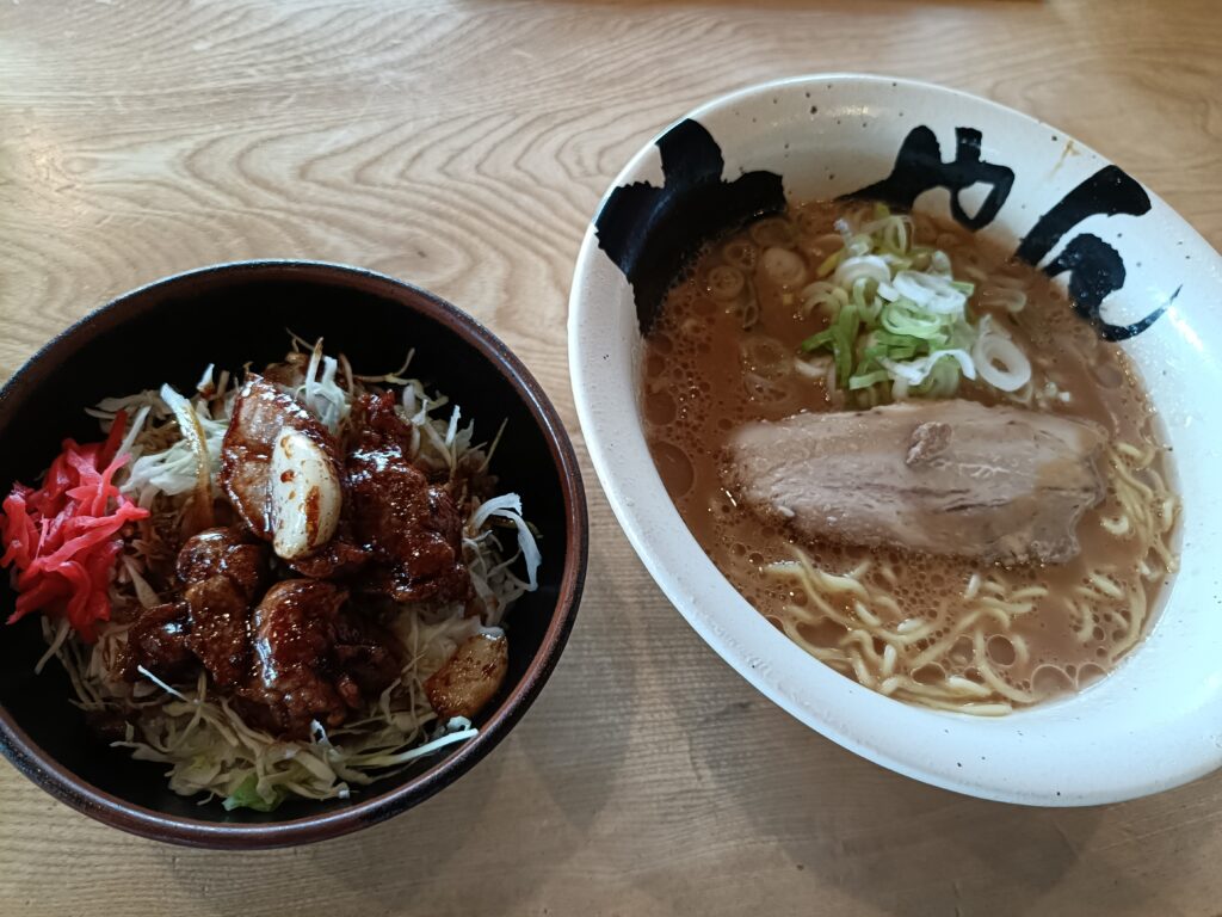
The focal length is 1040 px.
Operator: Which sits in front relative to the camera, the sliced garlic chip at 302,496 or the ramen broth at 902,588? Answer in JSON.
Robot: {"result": "sliced garlic chip"}
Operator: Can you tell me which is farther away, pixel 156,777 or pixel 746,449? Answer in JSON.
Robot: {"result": "pixel 746,449"}
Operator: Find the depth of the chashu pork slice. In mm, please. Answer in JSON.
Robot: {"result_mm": 309}
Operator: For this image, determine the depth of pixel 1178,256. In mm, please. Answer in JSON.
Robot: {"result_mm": 314}
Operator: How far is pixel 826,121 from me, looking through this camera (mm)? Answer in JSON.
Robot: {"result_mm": 320}
